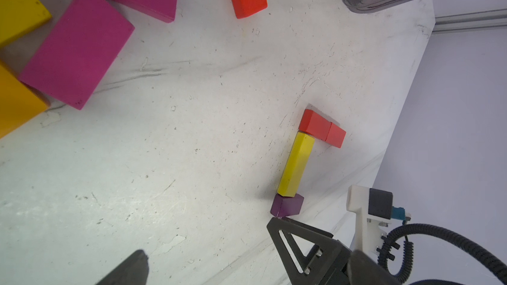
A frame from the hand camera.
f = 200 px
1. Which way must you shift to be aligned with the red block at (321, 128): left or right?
Right
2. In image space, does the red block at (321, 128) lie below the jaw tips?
No
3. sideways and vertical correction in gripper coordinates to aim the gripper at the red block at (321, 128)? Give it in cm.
Right 10.6 cm, down 2.4 cm
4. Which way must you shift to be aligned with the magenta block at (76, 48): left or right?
Left
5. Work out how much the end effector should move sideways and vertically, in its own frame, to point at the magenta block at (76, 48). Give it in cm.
Left 9.8 cm, up 8.3 cm
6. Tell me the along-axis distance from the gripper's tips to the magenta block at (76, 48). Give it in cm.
Around 6.3 cm
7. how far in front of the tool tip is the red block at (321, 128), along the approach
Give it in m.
Around 0.219 m
